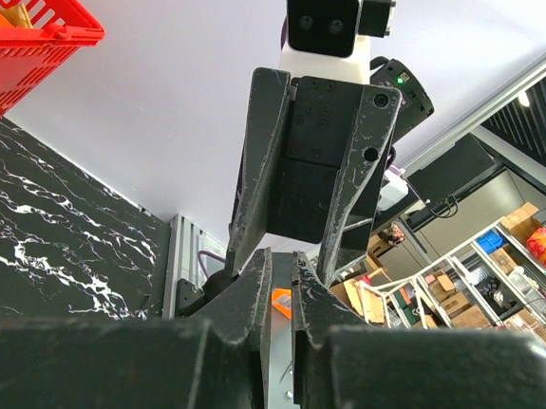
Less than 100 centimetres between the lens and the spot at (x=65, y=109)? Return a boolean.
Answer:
true
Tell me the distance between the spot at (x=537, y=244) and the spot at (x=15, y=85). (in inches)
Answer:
162.0
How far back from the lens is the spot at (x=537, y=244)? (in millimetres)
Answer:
3410
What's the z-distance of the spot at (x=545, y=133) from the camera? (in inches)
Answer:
142.7
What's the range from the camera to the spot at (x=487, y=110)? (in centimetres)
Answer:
85.6
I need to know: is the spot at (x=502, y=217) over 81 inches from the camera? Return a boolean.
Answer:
true
